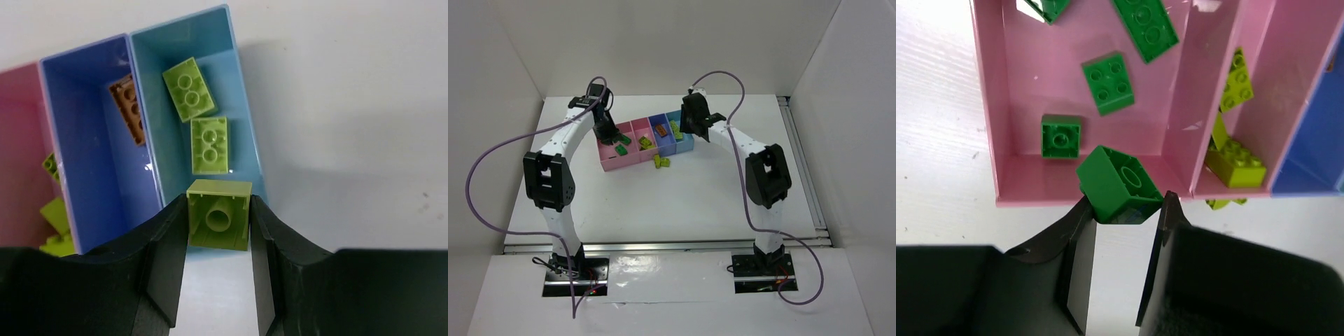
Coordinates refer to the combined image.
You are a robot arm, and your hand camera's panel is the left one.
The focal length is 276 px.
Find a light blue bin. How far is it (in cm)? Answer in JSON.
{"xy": [172, 147], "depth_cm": 22.6}
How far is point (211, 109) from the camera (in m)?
0.235
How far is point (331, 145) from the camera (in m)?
0.242
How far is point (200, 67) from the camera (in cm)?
25.5
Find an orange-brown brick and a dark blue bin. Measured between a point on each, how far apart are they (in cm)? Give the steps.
Orange-brown brick: at (128, 108), depth ≈ 25.4 cm
Dark blue bin: at (84, 161), depth ≈ 22.9 cm
Gap in the image plane ≈ 5.6 cm
Depth gap = 25.4 - 22.9 = 2.5 cm
Distance = sqrt(gap in the image plane^2 + depth gap^2) = sqrt(5.6^2 + 2.5^2) = 6.1 cm
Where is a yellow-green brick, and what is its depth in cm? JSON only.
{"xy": [219, 215], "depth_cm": 13.7}
